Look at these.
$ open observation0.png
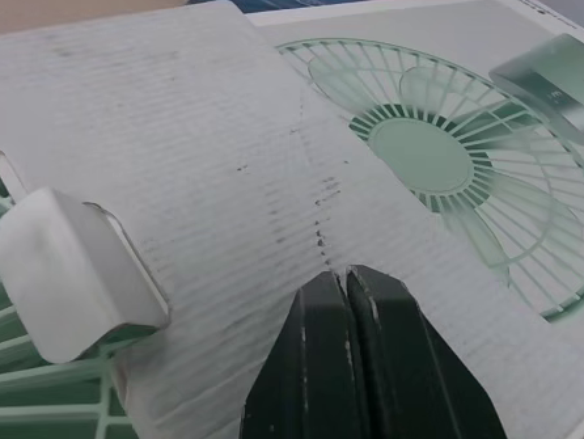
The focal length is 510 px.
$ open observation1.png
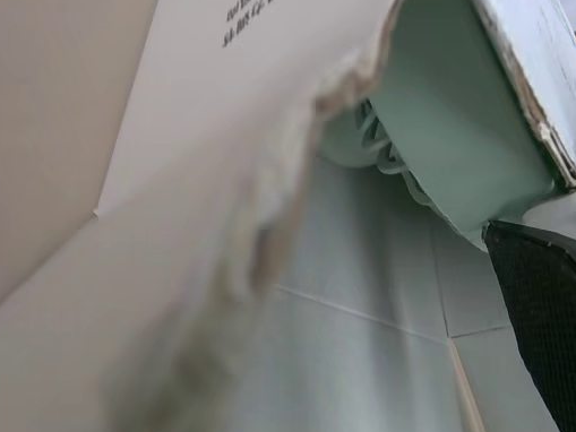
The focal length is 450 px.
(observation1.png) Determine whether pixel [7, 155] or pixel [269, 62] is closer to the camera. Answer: Pixel [269, 62] is the nearer one.
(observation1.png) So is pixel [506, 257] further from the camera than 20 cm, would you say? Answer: No
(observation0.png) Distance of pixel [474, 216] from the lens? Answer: Roughly 13.3 cm.
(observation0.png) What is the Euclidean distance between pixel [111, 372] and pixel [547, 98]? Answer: 16.8 cm or so.
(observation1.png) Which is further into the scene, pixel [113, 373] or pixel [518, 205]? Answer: It would be pixel [518, 205].
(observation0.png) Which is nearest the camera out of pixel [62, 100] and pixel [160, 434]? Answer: Pixel [160, 434] is closer.
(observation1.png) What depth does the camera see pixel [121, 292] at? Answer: It's 7.7 cm away.
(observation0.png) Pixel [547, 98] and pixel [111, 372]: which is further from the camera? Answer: Pixel [547, 98], by depth.
